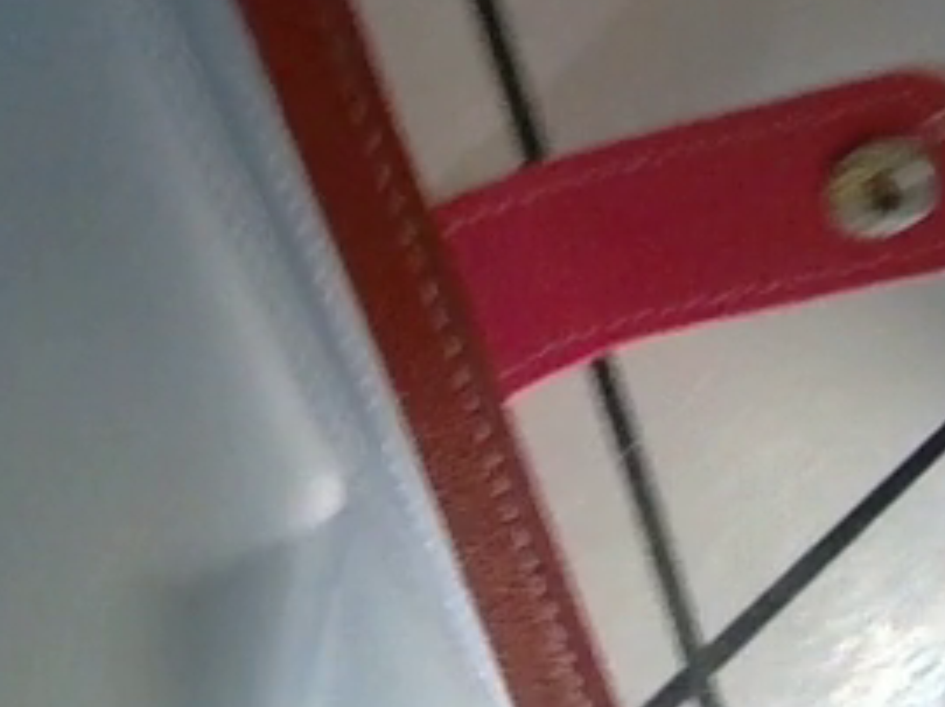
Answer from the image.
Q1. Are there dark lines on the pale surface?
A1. Yes, there are.

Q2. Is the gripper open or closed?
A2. No gripper can be seen clearly, so it's not possible to tell.

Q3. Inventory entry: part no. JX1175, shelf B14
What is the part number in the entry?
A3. JX1175

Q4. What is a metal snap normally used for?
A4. It is used to fasten a strap or flap closed.

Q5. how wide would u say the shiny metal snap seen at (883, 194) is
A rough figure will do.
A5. It's about 1 cm across.

